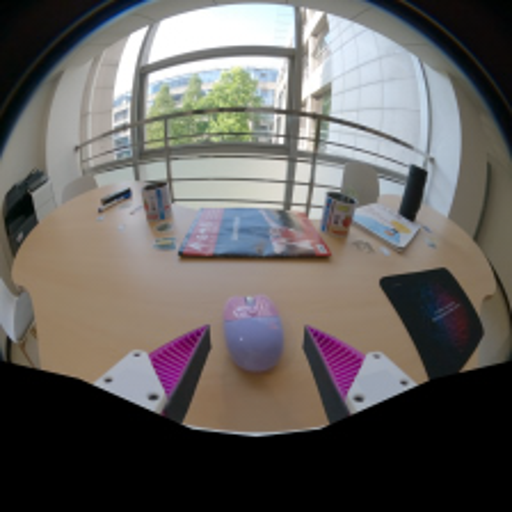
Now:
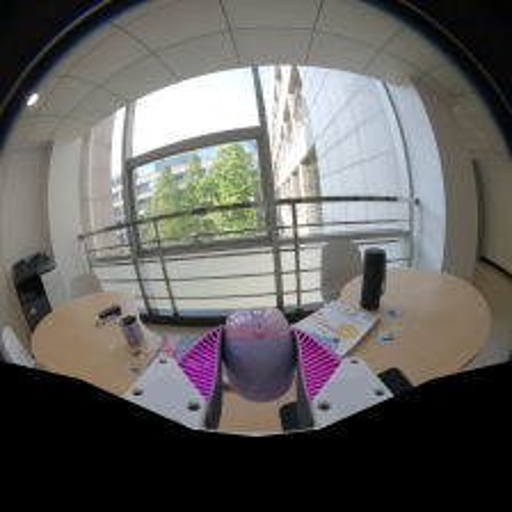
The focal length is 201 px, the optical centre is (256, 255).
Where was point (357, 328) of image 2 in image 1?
[407, 227]
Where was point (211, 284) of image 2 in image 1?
[217, 187]
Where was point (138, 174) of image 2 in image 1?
[150, 80]
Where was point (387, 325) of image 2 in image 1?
[427, 236]
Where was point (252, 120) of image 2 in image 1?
[287, 42]
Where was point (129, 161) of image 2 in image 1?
[143, 67]
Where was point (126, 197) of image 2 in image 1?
[135, 102]
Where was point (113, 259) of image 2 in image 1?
[108, 164]
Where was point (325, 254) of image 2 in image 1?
[348, 171]
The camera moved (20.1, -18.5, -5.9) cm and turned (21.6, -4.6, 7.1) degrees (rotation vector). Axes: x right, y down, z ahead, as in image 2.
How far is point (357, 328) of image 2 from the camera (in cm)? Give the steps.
Same point in image 1: (407, 227)
Lens distortion: too large to triangulate
Estimated depth ~ 51.4 cm
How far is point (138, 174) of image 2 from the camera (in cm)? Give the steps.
Same point in image 1: (150, 80)
Lens distortion: too large to triangulate
Estimated depth ~ 175.9 cm
